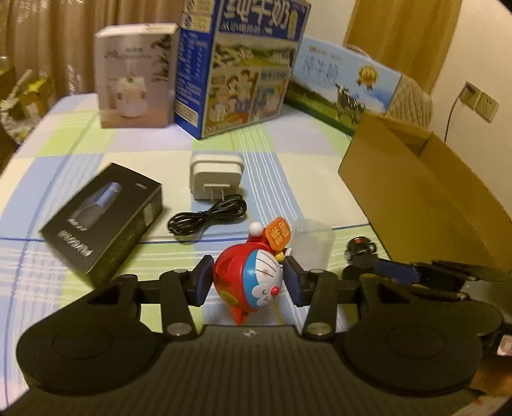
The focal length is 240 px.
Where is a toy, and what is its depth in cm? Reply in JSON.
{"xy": [248, 275], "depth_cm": 12.9}
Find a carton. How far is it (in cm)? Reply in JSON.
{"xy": [424, 203], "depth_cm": 23.1}
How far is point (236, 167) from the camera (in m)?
0.272
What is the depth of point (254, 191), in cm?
33.6
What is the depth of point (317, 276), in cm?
10.5
